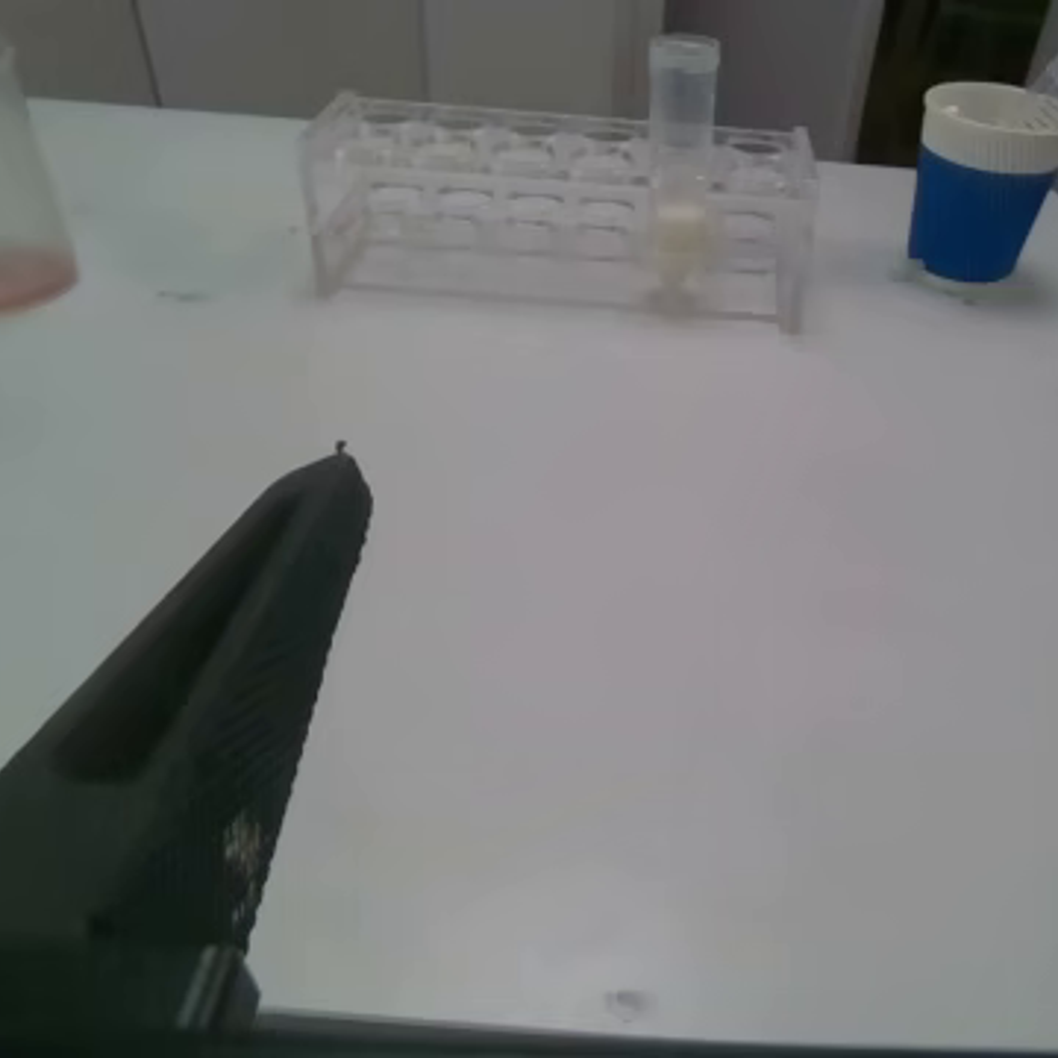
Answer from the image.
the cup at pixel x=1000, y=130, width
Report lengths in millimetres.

62 mm

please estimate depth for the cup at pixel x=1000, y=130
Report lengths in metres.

I'd say 0.449 m.

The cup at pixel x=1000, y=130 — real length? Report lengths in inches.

It measures roughly 4.0 in.

